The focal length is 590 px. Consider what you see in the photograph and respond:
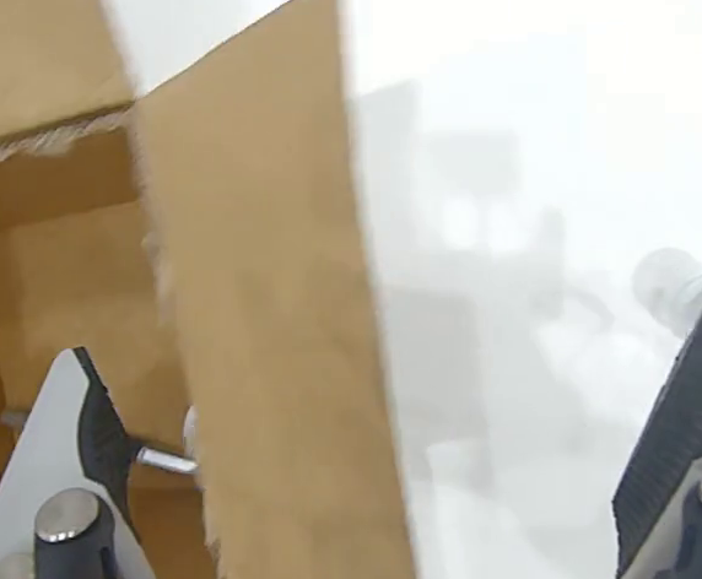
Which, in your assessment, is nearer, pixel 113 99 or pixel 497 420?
pixel 113 99

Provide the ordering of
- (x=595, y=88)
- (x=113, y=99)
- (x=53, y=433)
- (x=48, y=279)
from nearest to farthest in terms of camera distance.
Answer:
1. (x=53, y=433)
2. (x=113, y=99)
3. (x=595, y=88)
4. (x=48, y=279)

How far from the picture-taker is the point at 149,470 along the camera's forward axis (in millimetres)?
458

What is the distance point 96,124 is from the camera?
0.861ft

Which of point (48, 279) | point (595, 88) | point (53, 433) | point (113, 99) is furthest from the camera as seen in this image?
point (48, 279)

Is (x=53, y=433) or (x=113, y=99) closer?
(x=53, y=433)

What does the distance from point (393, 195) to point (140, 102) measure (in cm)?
17.7

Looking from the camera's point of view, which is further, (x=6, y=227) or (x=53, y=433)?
(x=6, y=227)

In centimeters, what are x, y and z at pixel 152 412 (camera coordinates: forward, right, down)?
(45.8, -14.5, 9.3)

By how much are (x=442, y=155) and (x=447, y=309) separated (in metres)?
0.10

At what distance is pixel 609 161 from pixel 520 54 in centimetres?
8.4

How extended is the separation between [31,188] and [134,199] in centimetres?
8.7

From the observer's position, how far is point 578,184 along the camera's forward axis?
344 mm

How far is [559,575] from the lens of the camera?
0.37 meters

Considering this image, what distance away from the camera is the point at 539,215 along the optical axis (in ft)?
1.16

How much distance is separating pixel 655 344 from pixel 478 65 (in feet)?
0.66

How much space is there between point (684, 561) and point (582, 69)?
1.074ft

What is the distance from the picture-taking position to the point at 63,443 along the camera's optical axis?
0.10 m

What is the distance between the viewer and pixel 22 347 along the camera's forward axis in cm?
50.1

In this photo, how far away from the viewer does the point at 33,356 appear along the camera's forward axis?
0.50m

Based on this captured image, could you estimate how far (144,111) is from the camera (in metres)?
0.25

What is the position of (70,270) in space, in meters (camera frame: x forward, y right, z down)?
(0.476, -0.212, -0.012)

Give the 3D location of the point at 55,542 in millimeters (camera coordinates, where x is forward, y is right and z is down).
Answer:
(83, -39, 34)
